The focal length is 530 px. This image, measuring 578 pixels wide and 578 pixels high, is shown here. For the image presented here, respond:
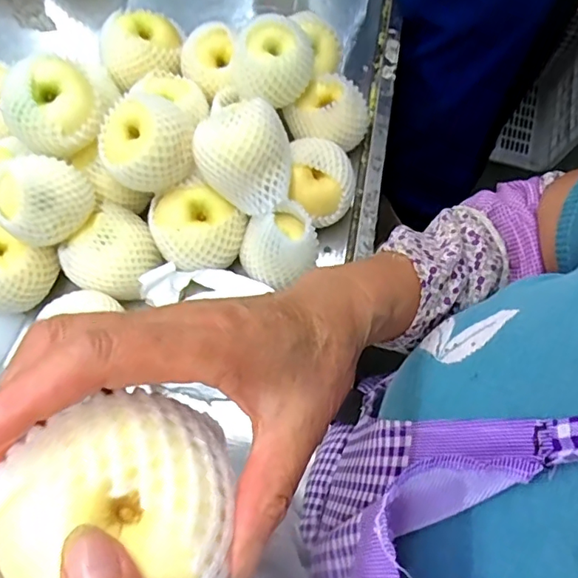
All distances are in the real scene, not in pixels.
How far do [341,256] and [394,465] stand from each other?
38.1 centimetres

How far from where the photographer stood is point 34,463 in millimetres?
171

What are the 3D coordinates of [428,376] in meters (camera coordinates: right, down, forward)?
(0.067, 0.042, 0.253)

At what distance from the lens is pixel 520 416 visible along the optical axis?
200mm

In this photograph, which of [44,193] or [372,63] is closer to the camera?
[44,193]

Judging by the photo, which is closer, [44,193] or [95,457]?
[95,457]

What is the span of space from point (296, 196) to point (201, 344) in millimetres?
393

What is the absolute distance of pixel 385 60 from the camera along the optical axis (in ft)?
2.24

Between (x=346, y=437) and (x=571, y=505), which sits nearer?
(x=571, y=505)

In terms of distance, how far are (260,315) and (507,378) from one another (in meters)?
0.10

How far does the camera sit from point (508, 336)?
22.6 cm

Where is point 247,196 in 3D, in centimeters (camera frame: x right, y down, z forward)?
(-4.1, -9.0, 51.5)

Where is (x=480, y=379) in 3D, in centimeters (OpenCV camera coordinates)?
(8.2, 3.9, 22.5)

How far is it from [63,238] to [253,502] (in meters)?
0.40

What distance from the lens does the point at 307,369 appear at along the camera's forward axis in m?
0.21

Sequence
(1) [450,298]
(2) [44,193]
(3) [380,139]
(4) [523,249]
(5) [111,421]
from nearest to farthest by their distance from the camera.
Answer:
1. (5) [111,421]
2. (1) [450,298]
3. (4) [523,249]
4. (2) [44,193]
5. (3) [380,139]

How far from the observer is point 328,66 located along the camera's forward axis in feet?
2.05

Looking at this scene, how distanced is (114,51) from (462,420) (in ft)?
1.87

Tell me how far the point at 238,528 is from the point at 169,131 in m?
0.40

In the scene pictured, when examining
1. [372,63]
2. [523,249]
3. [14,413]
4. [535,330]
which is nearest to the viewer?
[14,413]

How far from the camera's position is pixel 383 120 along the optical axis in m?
0.65

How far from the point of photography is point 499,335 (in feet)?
0.75

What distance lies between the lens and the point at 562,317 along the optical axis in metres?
0.21
